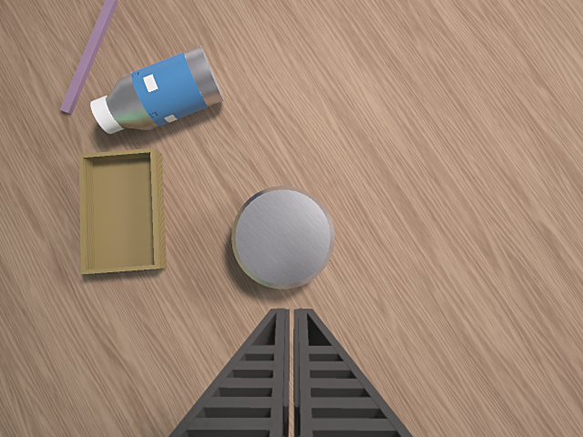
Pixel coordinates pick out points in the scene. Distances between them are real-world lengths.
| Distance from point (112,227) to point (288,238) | 17 centimeters |
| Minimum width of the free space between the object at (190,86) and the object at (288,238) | 9 centimeters |
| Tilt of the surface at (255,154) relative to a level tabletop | 0° |
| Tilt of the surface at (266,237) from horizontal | 0° |
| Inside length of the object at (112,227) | 10 centimeters |
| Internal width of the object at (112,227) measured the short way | 6 centimeters |
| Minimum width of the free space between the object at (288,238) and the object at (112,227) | 7 centimeters |
